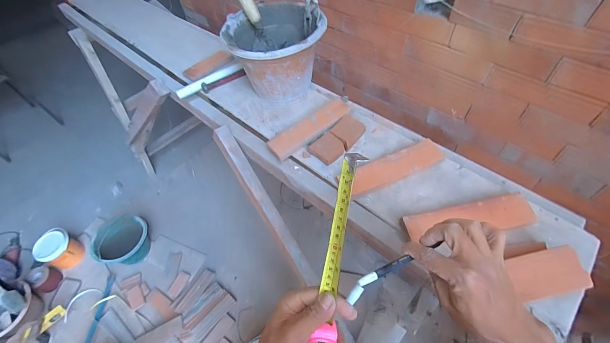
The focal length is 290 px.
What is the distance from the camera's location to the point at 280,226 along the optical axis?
776mm

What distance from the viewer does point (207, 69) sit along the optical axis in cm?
87.1

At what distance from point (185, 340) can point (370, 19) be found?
1497 millimetres

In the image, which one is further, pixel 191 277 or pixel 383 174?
pixel 191 277

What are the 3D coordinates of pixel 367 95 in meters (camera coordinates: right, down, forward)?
(0.233, -0.283, 1.068)

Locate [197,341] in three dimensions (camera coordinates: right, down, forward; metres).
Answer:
(-0.489, 0.774, 1.306)

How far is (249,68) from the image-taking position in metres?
0.681

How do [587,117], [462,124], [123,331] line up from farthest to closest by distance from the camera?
[123,331], [462,124], [587,117]

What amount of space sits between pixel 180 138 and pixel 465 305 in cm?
203.3

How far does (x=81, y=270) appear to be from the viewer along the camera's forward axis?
1.519 metres

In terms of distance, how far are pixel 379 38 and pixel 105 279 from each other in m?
1.766

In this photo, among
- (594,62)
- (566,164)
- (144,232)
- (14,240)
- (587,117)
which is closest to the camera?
(594,62)

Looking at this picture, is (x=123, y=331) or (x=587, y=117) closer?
(x=587, y=117)

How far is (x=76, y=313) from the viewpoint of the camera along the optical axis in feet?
4.703

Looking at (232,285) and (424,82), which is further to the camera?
(232,285)

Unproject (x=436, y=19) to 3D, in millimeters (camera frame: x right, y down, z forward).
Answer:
(334, -385, 724)

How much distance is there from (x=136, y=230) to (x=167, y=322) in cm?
50.1

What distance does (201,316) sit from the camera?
1.346 metres

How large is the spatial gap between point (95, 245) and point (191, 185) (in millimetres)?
650

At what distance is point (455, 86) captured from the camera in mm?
798

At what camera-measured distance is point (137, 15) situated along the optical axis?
1.164 metres

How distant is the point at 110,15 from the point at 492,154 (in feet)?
4.993

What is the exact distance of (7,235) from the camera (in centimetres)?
167.8
